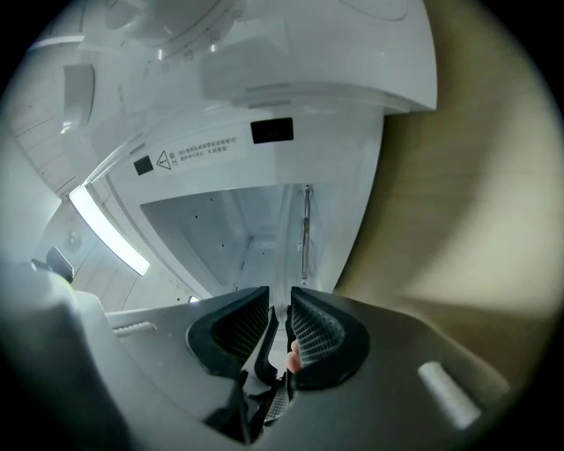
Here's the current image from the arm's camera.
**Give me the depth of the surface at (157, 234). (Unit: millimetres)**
125

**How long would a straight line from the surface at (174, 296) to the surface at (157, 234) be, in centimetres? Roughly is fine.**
313

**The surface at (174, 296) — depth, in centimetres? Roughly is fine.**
207

